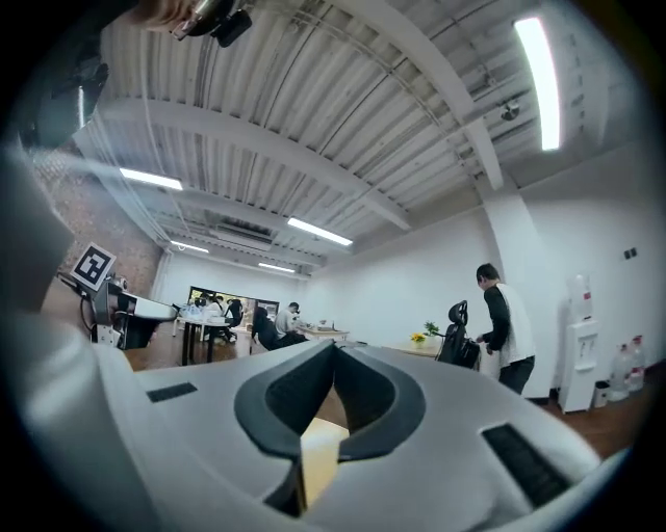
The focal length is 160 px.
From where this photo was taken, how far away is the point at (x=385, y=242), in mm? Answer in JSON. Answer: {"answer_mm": 3116}
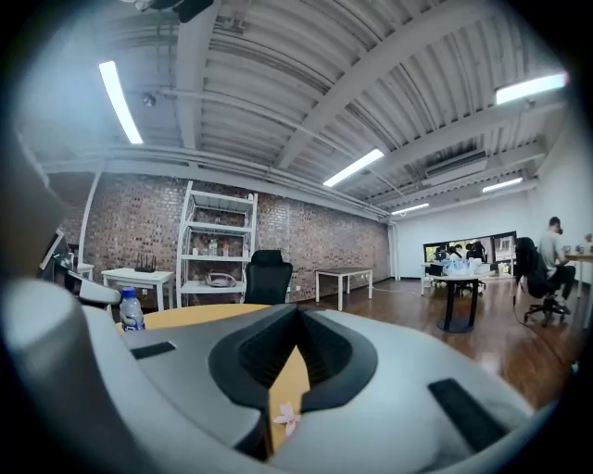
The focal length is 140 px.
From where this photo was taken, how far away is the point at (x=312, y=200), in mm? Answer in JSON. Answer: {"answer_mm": 3461}
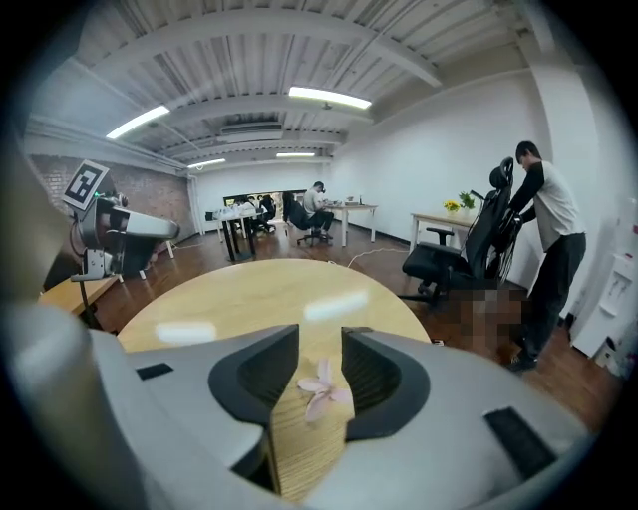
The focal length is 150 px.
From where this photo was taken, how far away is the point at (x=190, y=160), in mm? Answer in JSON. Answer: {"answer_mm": 3803}
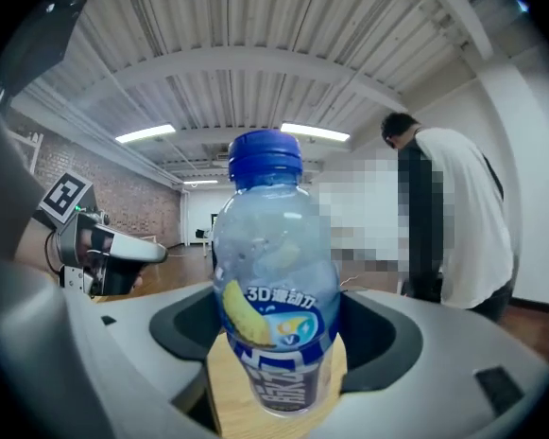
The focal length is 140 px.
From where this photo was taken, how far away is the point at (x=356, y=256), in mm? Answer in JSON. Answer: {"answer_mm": 3235}
